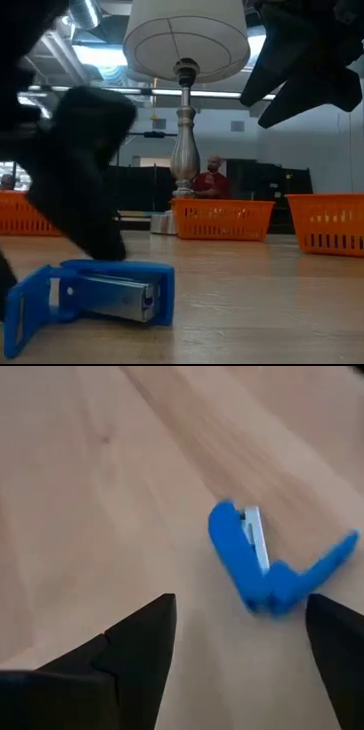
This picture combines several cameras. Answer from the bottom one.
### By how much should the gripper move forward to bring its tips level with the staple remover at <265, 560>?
The staple remover at <265, 560>: 2 cm.

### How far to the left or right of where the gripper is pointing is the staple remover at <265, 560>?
From here, 1 cm right.

